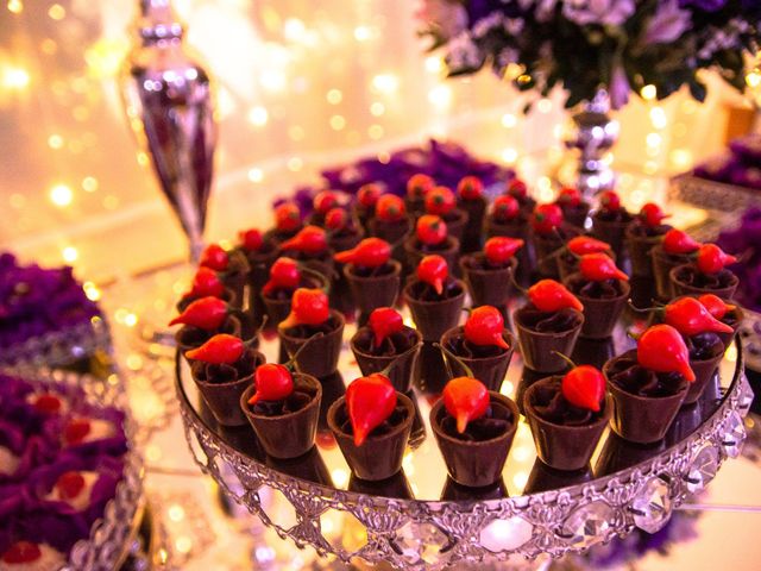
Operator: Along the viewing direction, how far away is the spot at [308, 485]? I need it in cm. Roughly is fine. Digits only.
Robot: 38
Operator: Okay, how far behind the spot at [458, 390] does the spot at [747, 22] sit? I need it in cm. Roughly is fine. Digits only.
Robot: 16
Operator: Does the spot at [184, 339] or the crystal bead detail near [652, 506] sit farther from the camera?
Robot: spot at [184, 339]
